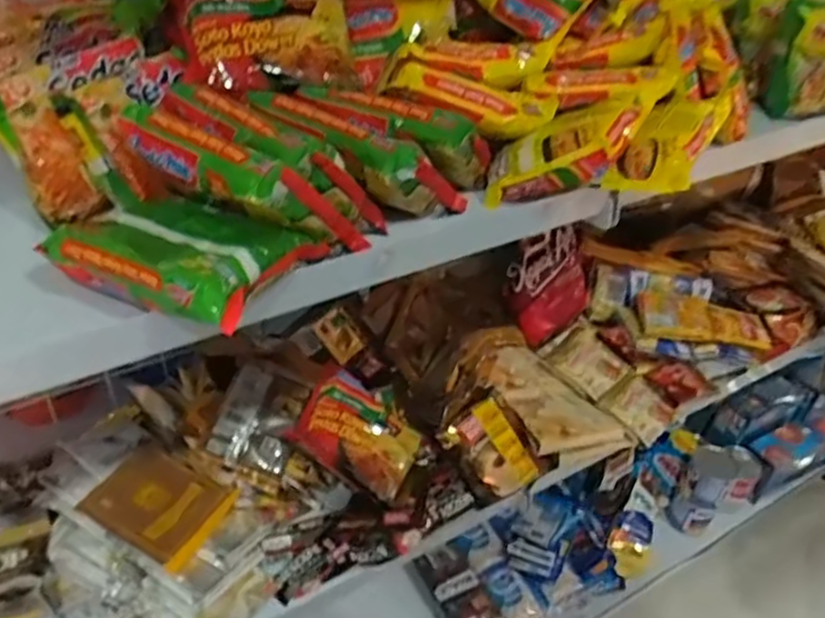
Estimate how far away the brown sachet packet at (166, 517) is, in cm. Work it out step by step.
Edge pixels: (114, 470), (209, 535)
Real size ~ 10.9 cm
Apparent size = sqrt((209 - 114)**2 + (535 - 470)**2) = 115 px
Focal length ~ 720 px
Distance = focal length * real size / apparent size = 720 * 10.9 / 115 = 68.2 cm
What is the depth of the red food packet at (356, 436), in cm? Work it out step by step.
Edge pixels: (308, 398), (405, 478)
Real size ~ 13.2 cm
Apparent size = sqrt((405 - 308)**2 + (478 - 398)**2) = 126 px
Distance = focal length * real size / apparent size = 720 * 13.2 / 126 = 75.4 cm
